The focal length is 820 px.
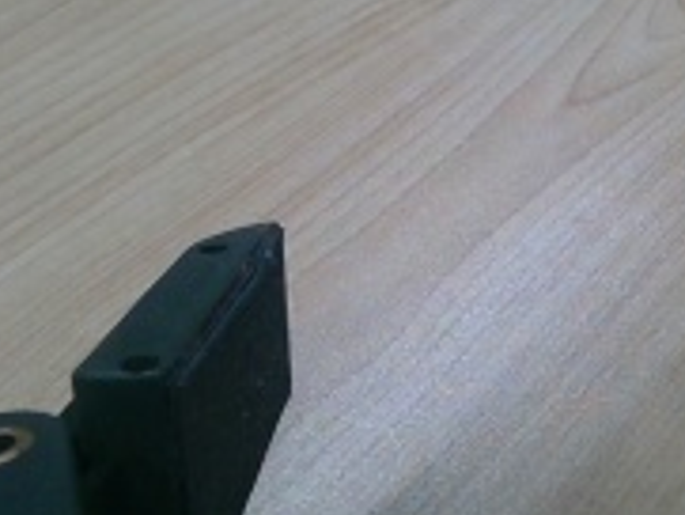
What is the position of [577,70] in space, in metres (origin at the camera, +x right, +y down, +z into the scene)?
(0.053, -0.042, 0.180)

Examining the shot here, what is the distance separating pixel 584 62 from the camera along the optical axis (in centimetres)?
18.1

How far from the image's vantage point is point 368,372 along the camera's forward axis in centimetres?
13.6

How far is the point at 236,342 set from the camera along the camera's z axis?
0.272 feet

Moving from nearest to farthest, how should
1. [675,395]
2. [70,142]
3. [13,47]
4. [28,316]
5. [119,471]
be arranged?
1. [119,471]
2. [675,395]
3. [28,316]
4. [70,142]
5. [13,47]

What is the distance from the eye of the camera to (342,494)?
124 mm

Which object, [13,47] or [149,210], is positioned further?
[13,47]

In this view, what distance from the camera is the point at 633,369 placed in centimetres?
13.0

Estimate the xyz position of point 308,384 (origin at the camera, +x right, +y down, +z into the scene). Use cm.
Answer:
(-0.5, 2.1, 13.6)

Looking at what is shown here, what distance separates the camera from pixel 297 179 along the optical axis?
16.7 cm

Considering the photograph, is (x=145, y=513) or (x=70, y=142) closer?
(x=145, y=513)

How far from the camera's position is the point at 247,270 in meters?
0.088

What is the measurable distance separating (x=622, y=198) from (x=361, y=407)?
0.065 m

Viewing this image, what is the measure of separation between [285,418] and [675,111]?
10.4cm

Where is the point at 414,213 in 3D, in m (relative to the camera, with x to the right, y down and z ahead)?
(0.014, -0.008, 0.158)

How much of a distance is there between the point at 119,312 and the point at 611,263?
3.46 inches

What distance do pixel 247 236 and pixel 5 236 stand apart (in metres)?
0.089

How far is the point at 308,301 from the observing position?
0.147 m

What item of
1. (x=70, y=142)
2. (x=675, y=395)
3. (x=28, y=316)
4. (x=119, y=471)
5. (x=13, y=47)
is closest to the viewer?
(x=119, y=471)

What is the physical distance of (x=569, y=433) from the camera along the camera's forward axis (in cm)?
12.5

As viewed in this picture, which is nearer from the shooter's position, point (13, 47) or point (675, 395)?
point (675, 395)

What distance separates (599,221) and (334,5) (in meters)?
0.093
